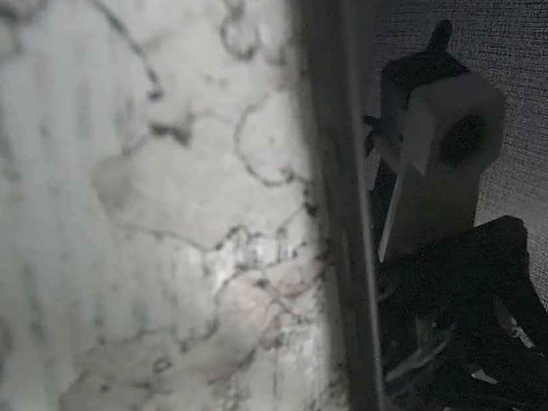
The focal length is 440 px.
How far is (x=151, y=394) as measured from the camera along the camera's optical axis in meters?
0.066

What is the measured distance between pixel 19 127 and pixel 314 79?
3.5 cm

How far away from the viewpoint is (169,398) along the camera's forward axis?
6.7 centimetres

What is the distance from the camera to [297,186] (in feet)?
0.225

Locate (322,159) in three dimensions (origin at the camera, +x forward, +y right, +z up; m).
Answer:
(0.070, 0.008, 0.006)

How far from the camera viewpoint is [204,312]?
6.6cm

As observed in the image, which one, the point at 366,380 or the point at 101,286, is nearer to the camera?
the point at 101,286

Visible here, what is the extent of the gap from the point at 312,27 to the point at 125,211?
0.033 m

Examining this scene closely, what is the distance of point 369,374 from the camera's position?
79 mm

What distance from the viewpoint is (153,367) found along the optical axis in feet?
0.213

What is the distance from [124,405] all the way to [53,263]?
2.1 cm

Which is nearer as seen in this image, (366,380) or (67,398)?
(67,398)

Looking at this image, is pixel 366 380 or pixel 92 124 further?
pixel 366 380

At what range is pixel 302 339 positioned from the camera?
7.6 centimetres

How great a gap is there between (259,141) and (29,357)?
0.122ft

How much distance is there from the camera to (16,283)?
0.055m

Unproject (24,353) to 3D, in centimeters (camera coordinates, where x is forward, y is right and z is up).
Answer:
(5.7, -2.8, -1.7)

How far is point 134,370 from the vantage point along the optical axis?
0.209ft

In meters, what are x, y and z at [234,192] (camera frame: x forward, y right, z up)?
(0.065, -0.005, 0.001)

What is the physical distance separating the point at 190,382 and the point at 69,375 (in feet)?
0.053
